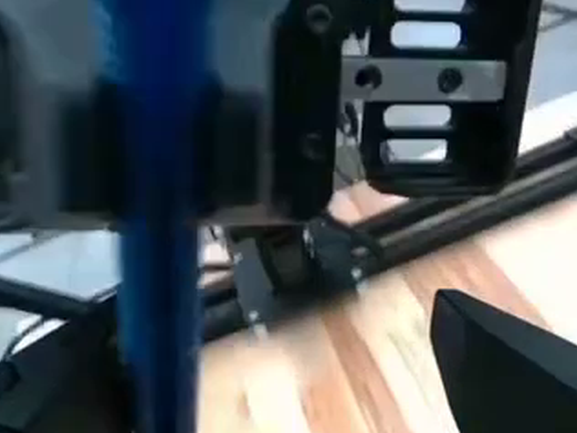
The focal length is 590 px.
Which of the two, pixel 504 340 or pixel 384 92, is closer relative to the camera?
pixel 504 340

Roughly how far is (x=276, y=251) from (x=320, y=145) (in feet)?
1.54

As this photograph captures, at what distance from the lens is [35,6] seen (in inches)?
3.36

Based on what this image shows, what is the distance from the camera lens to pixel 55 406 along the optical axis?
0.06m

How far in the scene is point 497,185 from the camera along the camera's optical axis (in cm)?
15.2

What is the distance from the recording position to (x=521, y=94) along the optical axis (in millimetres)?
146

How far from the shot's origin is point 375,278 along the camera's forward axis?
607 millimetres

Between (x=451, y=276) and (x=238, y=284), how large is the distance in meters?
0.21

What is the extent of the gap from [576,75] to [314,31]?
2.93 metres

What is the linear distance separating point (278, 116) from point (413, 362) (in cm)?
42.2

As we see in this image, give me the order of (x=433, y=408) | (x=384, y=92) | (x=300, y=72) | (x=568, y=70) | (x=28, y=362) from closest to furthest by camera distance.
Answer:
1. (x=28, y=362)
2. (x=300, y=72)
3. (x=384, y=92)
4. (x=433, y=408)
5. (x=568, y=70)

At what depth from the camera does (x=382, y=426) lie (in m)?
0.46

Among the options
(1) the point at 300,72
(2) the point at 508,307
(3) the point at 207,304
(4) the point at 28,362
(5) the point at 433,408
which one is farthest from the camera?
(3) the point at 207,304

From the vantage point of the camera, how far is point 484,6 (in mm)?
145

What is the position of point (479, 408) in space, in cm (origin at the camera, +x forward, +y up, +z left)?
(9.2, -2.9, -2.8)

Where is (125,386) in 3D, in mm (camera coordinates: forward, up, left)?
(88, -26, 25)

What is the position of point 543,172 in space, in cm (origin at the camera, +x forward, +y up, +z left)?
(63.4, 4.5, -26.0)

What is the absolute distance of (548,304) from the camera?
0.51m

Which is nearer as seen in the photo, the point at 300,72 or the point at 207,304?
the point at 300,72

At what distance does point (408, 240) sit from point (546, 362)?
1.792 feet

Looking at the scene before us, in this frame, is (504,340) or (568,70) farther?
(568,70)

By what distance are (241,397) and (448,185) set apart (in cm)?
42.4

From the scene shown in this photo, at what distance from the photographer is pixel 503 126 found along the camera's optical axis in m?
0.15
